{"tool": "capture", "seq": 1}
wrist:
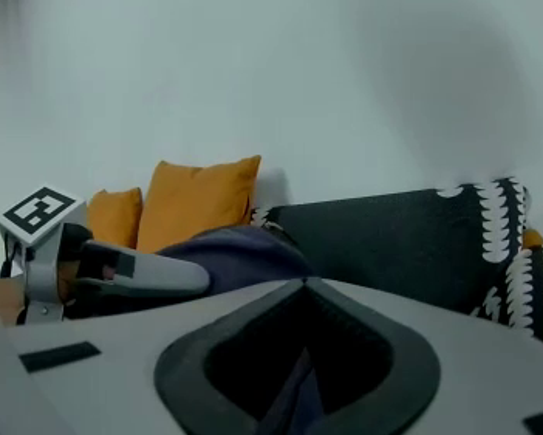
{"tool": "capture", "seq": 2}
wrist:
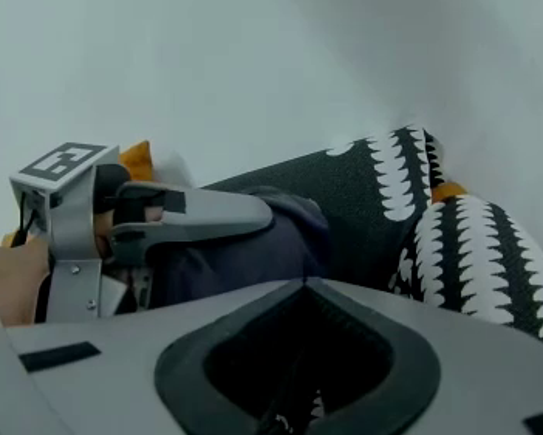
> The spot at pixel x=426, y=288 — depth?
~245 millimeters
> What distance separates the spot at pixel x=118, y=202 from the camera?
~151 millimeters
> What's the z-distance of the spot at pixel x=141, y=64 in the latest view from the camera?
~378 millimeters
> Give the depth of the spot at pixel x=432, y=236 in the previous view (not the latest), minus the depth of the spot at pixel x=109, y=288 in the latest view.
229 millimeters
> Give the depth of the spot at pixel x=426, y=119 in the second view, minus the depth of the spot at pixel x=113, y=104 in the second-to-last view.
-390 millimeters
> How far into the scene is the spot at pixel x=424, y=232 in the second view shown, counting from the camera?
~277 millimeters
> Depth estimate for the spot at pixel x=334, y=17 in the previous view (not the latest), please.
~290 millimeters
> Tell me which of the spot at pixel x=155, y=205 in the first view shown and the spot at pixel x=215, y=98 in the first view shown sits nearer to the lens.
The spot at pixel x=215, y=98 in the first view shown
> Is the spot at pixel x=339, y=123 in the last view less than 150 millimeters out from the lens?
No
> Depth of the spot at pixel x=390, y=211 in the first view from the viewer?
~396 millimeters
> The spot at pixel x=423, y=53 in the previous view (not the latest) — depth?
~259 millimeters
